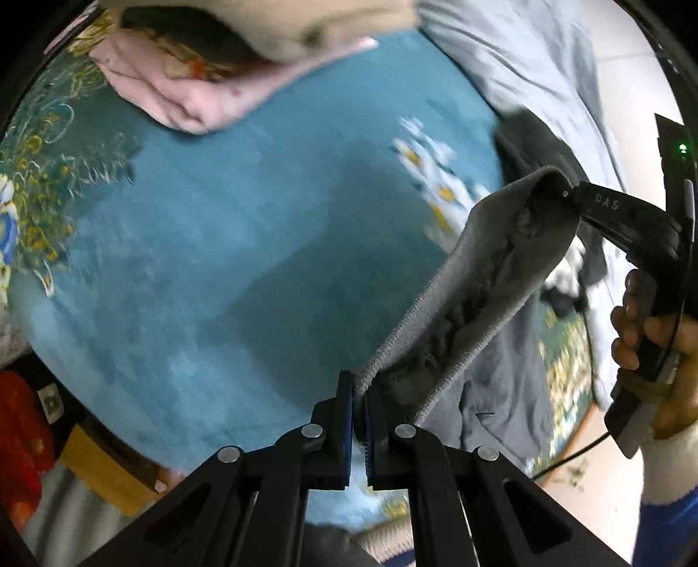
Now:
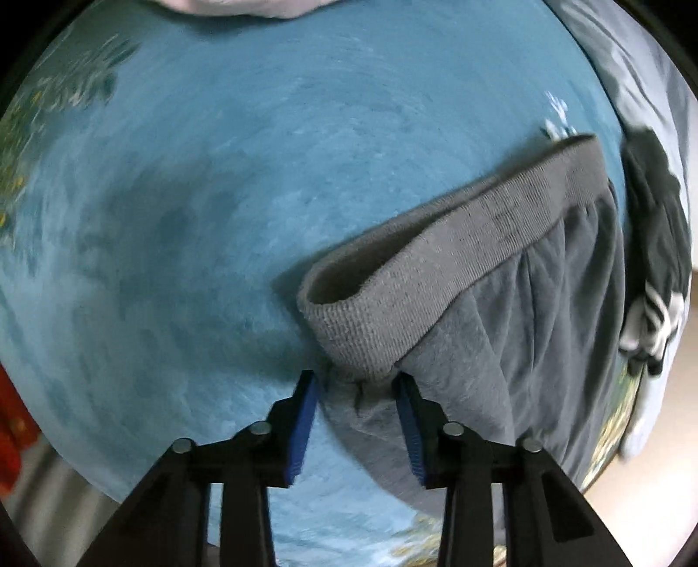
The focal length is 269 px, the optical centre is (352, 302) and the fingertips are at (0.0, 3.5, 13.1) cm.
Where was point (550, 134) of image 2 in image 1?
[399, 149]
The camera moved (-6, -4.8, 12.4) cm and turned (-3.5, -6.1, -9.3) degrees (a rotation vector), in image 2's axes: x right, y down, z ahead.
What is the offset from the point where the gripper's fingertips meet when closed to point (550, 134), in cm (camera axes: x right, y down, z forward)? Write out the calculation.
In image 1: (399, 149)
Lens distortion: too large to triangulate
Estimated depth ≈ 14.4 cm
Right of the camera ≈ 16.6 cm
Down from the camera ≈ -14.0 cm
Offset = (right, down, depth) - fingertips = (16.6, -14.0, 14.4) - (0.0, 3.5, 13.1) = (16.6, -17.5, 1.3) cm
If I closed now, would that point be between the fingertips? no
